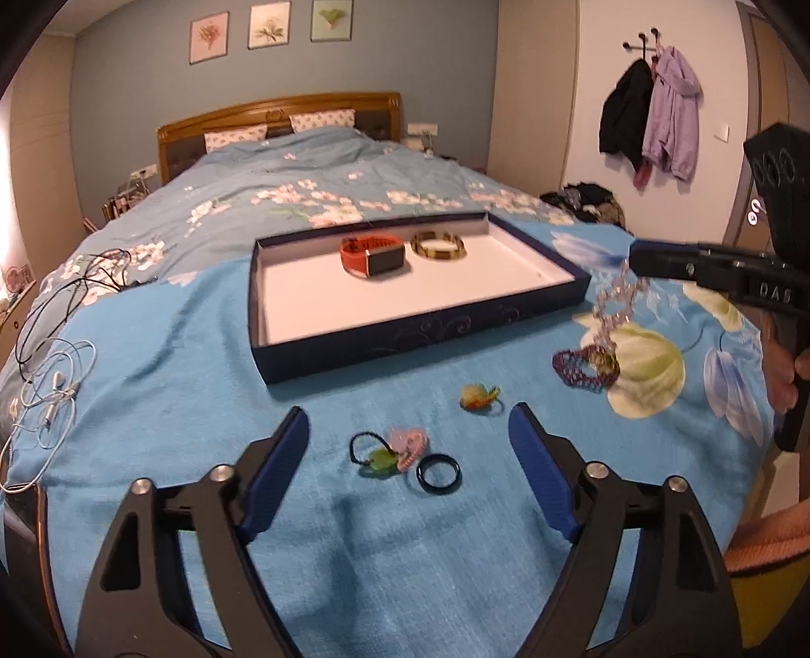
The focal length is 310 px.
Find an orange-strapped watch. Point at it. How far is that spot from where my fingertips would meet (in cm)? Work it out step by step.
Where the fingertips would meet: at (408, 407), depth ≈ 13.1 cm
Orange-strapped watch: at (372, 254), depth ≈ 28.2 cm
Forward = object depth - fingertip depth = 28.2 - 13.1 = 15.1 cm
Right of the fingertips ≈ -3.3 cm
Down from the fingertips ≈ -10.1 cm
Straight-line distance = sqrt(forward^2 + right^2 + down^2) = sqrt(15.1^2 + (-3.3)^2 + (-10.1)^2) = 18.5 cm
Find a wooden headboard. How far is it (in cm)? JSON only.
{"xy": [181, 142], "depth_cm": 143.5}
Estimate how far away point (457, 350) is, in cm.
22.3
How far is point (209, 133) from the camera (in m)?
1.474
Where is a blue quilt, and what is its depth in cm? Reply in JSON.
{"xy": [367, 567], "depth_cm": 10.5}
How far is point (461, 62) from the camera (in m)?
1.812
